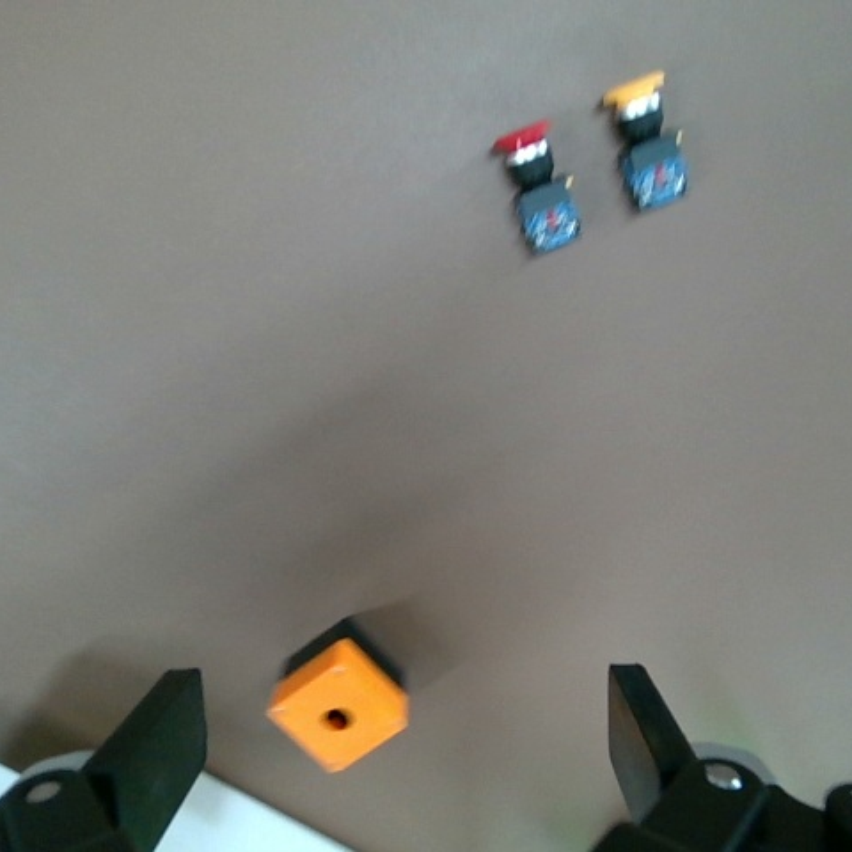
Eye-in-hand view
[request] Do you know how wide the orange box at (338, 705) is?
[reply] Approximately 8.7 cm.
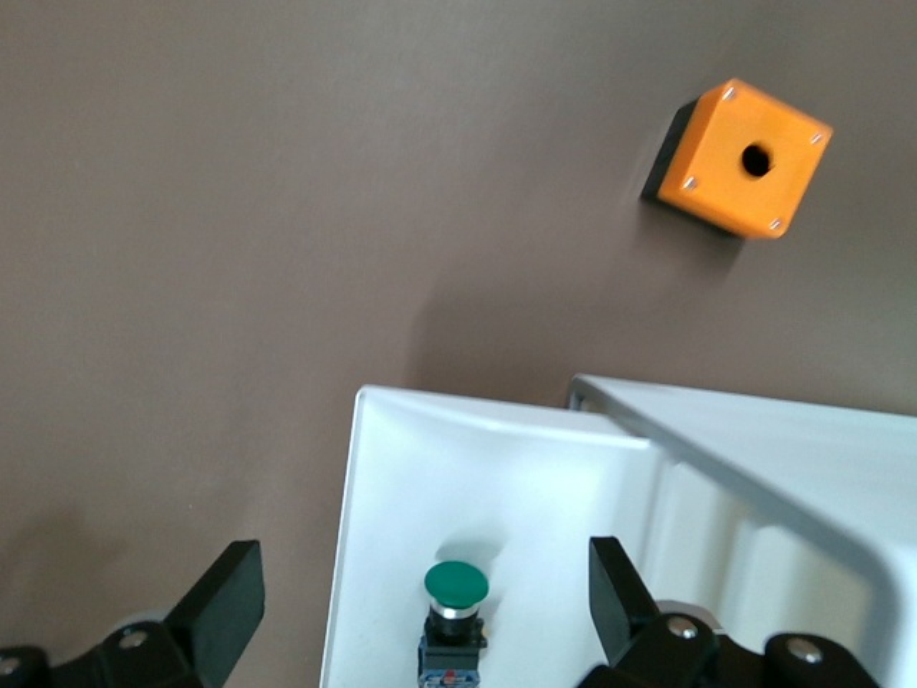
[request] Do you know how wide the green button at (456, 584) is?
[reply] Approximately 3.6 cm.
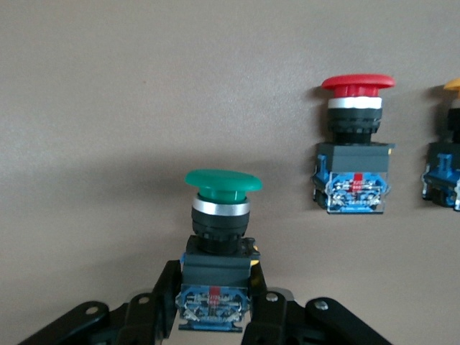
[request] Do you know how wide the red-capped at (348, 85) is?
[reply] Approximately 1.1 cm.
